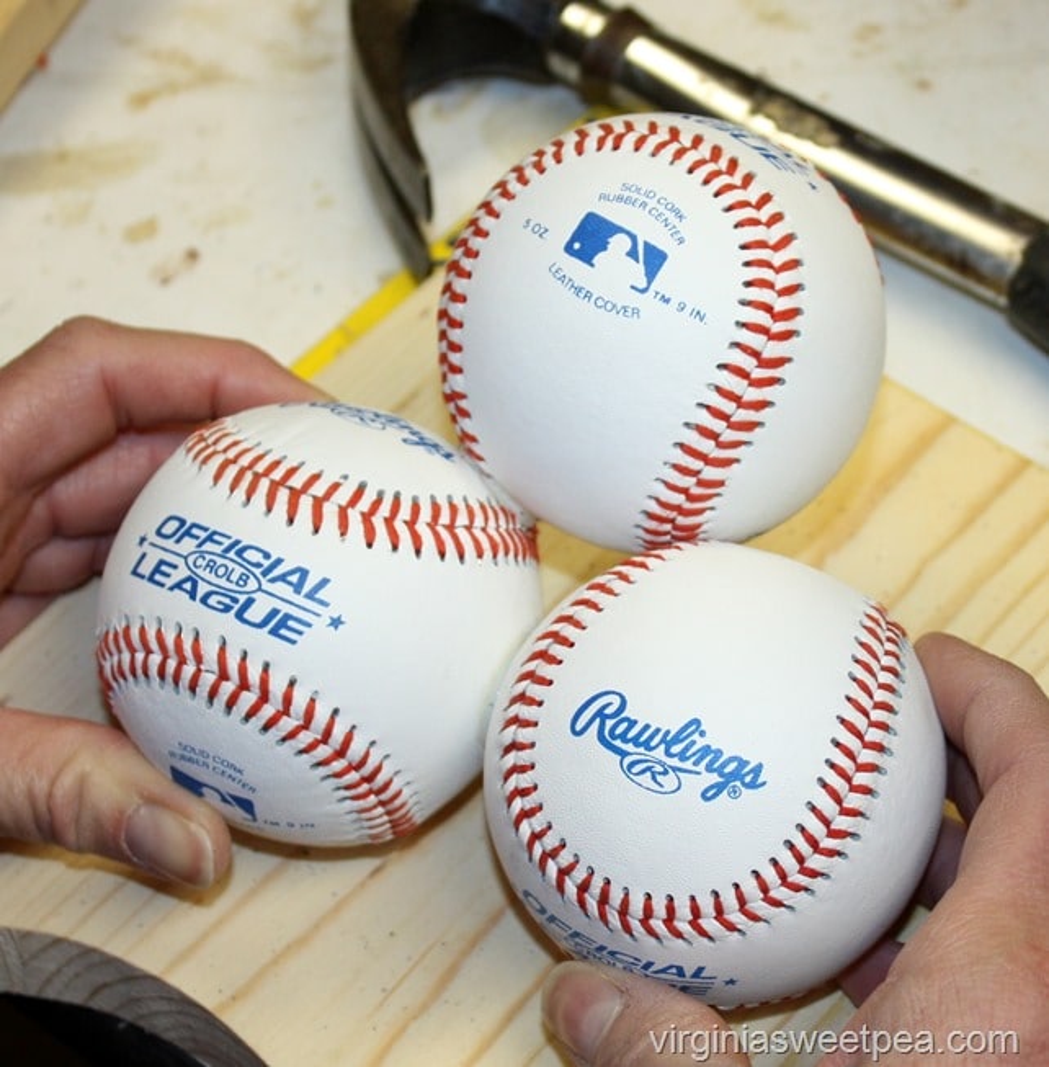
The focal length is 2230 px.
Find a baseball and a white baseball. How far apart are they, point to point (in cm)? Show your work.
Baseball: pixel (316, 620), depth ≈ 36.2 cm
White baseball: pixel (716, 772), depth ≈ 34.6 cm
Gap across the image ≈ 6.8 cm
Depth gap = 36.2 - 34.6 = 1.6 cm
Straight-line distance = √(gap across the image² + depth gap²) = √(6.8² + 1.6²) = 7.0 cm
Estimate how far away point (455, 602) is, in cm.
37.3
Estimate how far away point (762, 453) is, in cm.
37.3
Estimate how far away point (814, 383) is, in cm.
37.2
